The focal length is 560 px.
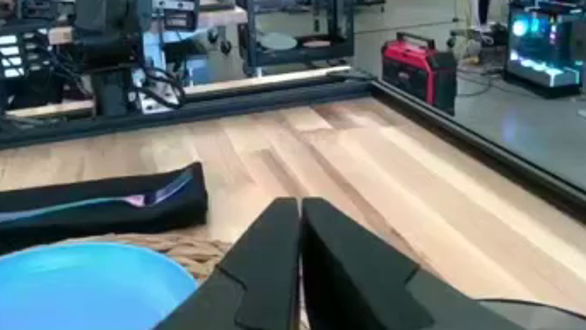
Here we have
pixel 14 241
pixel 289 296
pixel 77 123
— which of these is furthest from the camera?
pixel 77 123

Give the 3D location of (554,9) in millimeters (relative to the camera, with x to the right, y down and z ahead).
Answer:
(1728, -1037, 3793)

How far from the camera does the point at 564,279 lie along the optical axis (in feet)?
1.33

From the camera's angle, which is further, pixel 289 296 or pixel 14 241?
pixel 14 241

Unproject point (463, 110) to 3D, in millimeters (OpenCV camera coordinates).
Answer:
(1071, -350, 3612)

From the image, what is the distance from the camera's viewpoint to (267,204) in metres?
0.53

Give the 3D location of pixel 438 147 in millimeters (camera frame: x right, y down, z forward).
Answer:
(159, -20, 634)

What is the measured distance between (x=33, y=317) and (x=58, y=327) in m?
0.02

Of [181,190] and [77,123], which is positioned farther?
[77,123]

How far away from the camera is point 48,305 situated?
1.190 feet

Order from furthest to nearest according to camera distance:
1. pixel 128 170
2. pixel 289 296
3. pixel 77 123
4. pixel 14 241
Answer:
pixel 77 123, pixel 128 170, pixel 14 241, pixel 289 296

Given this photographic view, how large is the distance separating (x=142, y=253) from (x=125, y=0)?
0.29 m

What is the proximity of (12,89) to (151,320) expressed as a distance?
6.854 feet

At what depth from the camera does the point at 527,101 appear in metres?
3.69

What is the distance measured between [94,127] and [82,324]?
432 millimetres

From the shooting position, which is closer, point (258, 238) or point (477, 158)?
point (258, 238)

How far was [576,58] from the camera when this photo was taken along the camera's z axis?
12.714 feet

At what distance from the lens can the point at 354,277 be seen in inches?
2.92

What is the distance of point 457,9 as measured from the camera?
443.4 centimetres

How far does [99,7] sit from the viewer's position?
52.9 cm

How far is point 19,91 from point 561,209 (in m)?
2.13

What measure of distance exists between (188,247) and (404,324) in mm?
400

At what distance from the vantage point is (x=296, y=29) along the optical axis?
3.83 metres
